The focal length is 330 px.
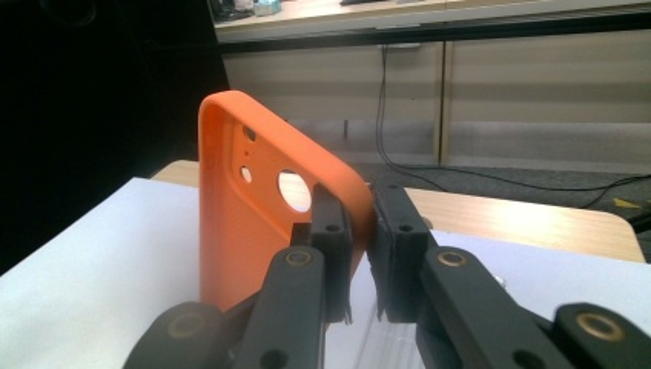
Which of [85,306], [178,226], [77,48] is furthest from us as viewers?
[77,48]

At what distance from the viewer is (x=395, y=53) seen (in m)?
1.371

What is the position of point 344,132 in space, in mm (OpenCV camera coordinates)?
(126, -319, 2103)

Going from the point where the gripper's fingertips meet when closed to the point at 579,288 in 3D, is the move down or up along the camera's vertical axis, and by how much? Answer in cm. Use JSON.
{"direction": "down", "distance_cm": 9.8}

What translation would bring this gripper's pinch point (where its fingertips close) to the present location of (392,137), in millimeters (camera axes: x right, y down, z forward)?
(371, -265, 1765)

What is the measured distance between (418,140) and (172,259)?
1543 millimetres

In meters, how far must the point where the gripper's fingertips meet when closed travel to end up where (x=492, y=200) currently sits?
0.433

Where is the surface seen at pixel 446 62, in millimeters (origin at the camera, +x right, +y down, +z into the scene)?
(489, -489, 1340)

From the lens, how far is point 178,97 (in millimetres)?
1482

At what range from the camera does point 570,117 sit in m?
1.299

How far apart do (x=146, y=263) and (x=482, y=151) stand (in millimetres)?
1633

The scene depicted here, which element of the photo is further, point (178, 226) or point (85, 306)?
point (178, 226)

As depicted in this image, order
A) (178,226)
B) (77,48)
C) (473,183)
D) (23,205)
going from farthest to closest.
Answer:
(473,183) → (77,48) → (23,205) → (178,226)

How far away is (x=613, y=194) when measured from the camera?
1356 mm

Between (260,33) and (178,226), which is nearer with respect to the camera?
(178,226)

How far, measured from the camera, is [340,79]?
151.3cm

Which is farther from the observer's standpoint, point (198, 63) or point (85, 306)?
point (198, 63)

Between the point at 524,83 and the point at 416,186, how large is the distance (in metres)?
0.610

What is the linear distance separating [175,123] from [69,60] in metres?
0.466

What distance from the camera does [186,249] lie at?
47.0 cm

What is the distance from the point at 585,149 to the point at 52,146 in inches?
87.63

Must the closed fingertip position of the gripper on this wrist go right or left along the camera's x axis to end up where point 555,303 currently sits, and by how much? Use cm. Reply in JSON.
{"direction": "right", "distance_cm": 21.6}

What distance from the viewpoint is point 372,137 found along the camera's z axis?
200.4 centimetres

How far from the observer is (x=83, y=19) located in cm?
123.7

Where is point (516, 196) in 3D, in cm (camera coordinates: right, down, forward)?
(83.4, 5.4, 144.3)

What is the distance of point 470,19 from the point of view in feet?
3.093

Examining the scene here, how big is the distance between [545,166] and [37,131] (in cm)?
205.3
